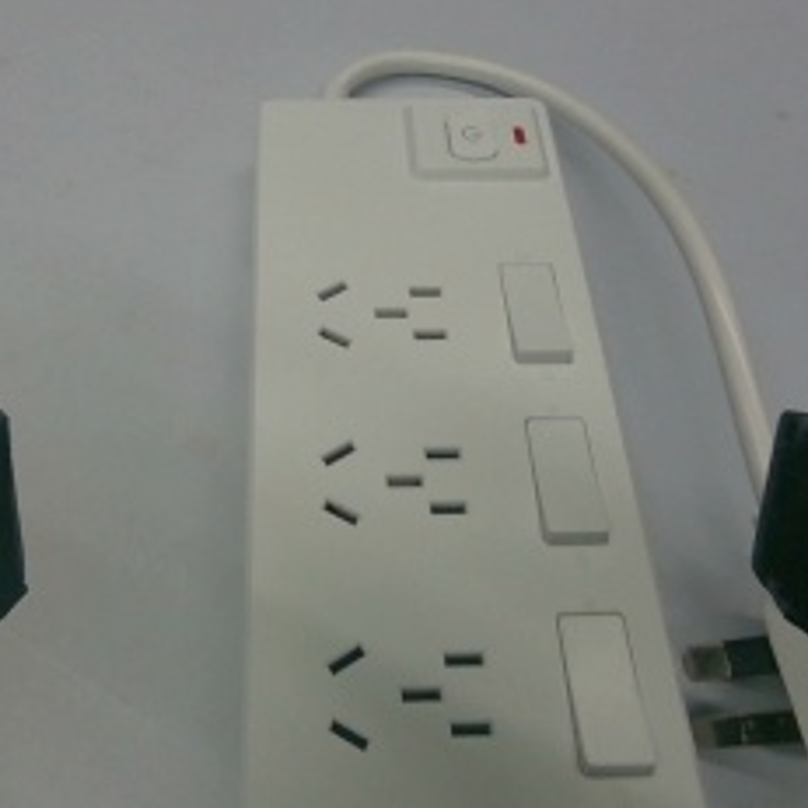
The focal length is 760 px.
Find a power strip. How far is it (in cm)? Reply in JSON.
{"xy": [459, 662], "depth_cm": 15.0}
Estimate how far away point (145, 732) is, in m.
0.166
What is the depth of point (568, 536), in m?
0.160
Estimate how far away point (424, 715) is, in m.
0.146
